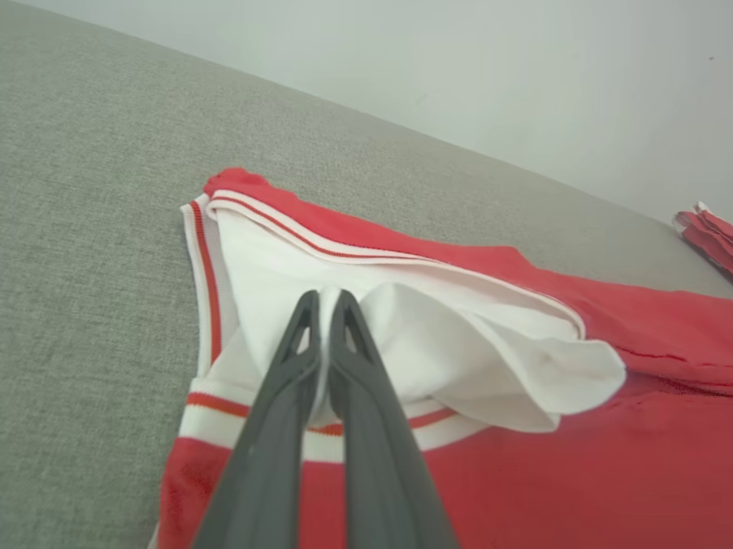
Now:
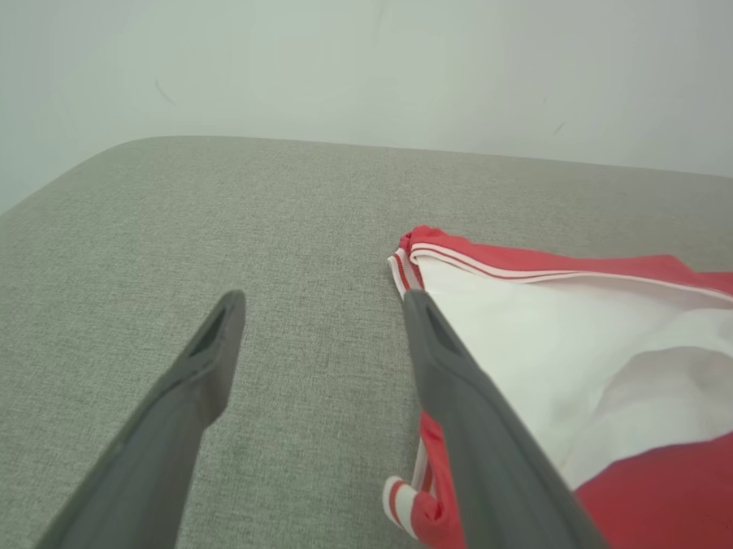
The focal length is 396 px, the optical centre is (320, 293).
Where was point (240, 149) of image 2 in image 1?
[19, 19]
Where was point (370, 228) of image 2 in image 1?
[174, 161]
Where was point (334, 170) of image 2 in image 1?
[148, 77]
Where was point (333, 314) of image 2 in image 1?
[82, 279]
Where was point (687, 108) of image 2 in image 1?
[528, 108]
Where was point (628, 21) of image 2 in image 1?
[497, 3]
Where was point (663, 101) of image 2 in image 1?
[510, 95]
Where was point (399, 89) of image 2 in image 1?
[260, 7]
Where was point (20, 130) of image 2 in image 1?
out of view
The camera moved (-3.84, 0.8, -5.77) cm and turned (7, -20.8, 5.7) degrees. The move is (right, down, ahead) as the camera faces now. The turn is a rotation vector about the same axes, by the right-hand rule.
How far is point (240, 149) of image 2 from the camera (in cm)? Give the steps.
In image 1: (19, 19)
Lens distortion: too large to triangulate
Estimated depth: about 43.1 cm
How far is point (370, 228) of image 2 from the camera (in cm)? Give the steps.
In image 1: (174, 161)
Lens distortion: small
Corrected for the turn = (174, 161) rotated by (-7, 20.8, -5.7) degrees = (317, 227)
Disparity in x = 317 - 370 = -53 px
Pixels from centre = 317 - 320 = -3 px
Depth = (focal length * move right - pixels from centre * move ahead) / disparity = (396 * (-3.84) - (-3) * (-5.77)) / (-53) = (-1520.64 - 17.31) / (-53) = -1537.95 / (-53) = 29.0 cm
